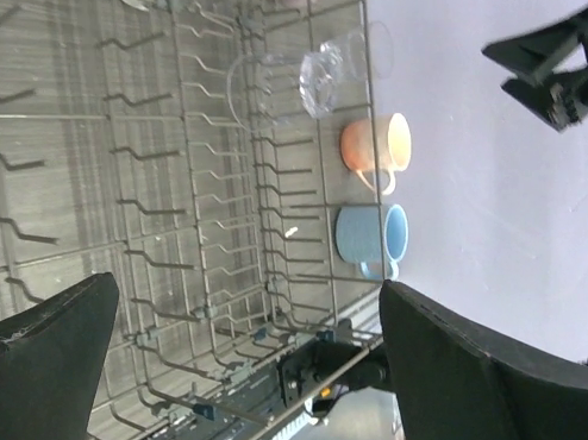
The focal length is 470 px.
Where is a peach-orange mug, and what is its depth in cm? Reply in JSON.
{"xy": [389, 129], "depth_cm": 72.0}
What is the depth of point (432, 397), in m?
0.10
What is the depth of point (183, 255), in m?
0.51
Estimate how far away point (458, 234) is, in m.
0.86
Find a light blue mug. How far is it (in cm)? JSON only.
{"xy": [357, 226], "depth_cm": 73.9}
